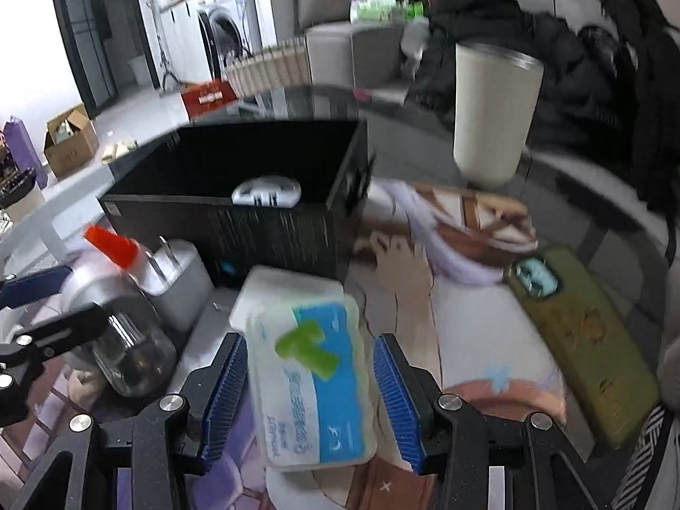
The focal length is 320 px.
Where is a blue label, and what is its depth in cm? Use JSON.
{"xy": [339, 414], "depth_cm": 12.6}
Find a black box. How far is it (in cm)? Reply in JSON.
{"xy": [321, 227], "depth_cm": 15.8}
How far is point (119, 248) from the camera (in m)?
0.169
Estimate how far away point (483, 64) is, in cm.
19.1
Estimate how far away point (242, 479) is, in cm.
13.0
